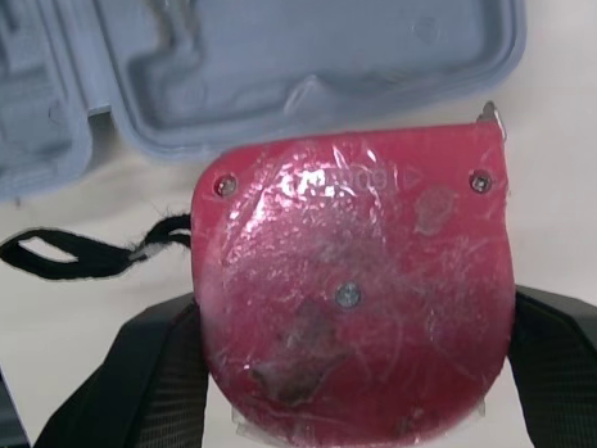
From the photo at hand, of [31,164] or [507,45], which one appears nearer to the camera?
[507,45]

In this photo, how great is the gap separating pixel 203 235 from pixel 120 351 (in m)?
0.025

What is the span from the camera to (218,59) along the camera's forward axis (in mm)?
159

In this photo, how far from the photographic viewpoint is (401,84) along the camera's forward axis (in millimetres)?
157

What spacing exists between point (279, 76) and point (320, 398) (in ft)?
0.351

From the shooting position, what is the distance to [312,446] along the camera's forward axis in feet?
0.276

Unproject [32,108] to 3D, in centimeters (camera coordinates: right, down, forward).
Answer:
(-8.4, -3.6, 16.1)

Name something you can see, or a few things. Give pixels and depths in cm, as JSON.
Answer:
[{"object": "red tape measure", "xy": [349, 290], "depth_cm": 8.6}]

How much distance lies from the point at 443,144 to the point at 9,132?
14.2 centimetres

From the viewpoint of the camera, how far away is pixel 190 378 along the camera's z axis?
3.39 inches

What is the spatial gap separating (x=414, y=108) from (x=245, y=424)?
0.339 feet

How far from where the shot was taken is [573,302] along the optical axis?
85 mm

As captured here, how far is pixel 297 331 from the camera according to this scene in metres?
0.086

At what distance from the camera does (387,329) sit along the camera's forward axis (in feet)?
0.278

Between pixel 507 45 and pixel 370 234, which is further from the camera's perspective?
pixel 507 45

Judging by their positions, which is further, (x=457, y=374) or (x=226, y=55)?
(x=226, y=55)

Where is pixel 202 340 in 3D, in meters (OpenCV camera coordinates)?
(-0.017, 0.021, 0.091)

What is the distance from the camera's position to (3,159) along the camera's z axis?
167 millimetres
